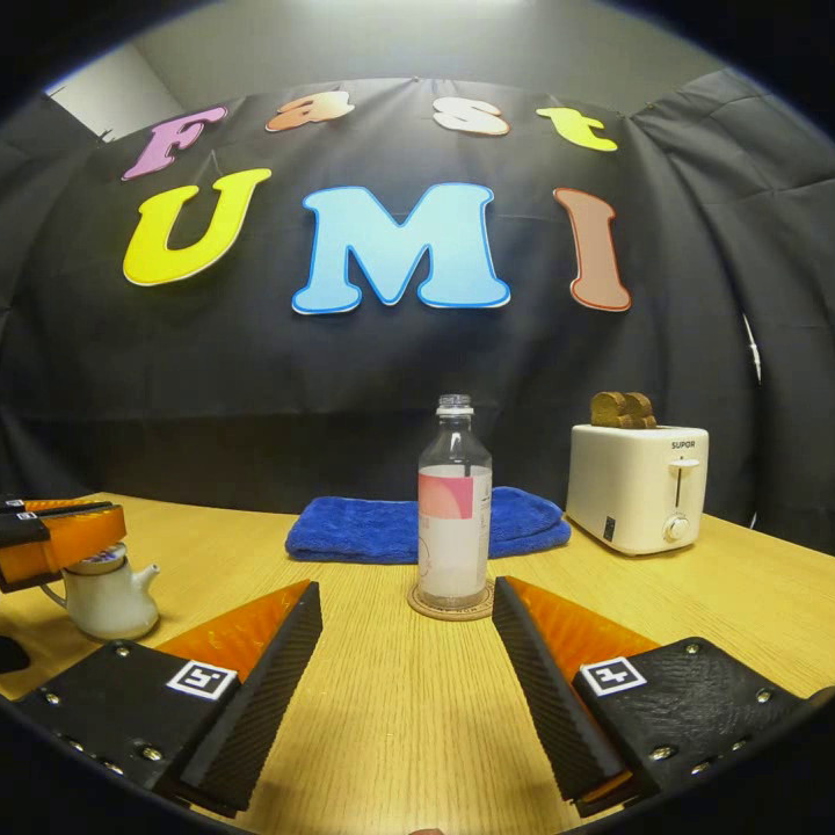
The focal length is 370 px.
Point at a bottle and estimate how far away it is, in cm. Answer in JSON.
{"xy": [456, 462], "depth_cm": 26.9}
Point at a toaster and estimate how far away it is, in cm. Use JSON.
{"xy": [637, 477], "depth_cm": 33.9}
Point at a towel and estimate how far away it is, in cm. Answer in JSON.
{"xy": [348, 529], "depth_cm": 42.6}
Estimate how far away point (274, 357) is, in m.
0.56
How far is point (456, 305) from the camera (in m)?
0.57
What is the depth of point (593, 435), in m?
0.45
